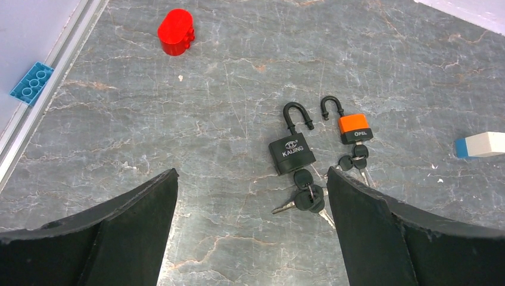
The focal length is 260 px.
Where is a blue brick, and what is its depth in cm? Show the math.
Position in the image: (31, 81)
Endpoints: (21, 100), (43, 63)
Size in the image = √((43 - 21)² + (100 - 63)²) = 43 px
Real size ≈ 6.4 cm
Distance from the camera = focal length · real size / size in the image = 260 · 6.4 / 43 = 38.7 cm
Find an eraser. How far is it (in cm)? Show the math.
Position in the image: (485, 144)
Endpoints: (479, 134), (480, 157)
Size in the image = √((480 - 479)² + (157 - 134)²) = 23 px
Real size ≈ 3.8 cm
Distance from the camera = focal length · real size / size in the image = 260 · 3.8 / 23 = 43.0 cm
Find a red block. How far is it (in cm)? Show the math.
Position in the image: (175, 33)
Endpoints: (157, 32), (194, 32)
Size in the image = 194 - 157 = 37 px
Real size ≈ 5.2 cm
Distance from the camera = focal length · real size / size in the image = 260 · 5.2 / 37 = 36.5 cm
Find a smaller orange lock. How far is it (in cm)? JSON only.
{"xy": [354, 128], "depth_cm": 39.5}
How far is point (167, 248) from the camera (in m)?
0.332
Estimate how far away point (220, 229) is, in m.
0.349
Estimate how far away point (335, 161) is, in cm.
40.0
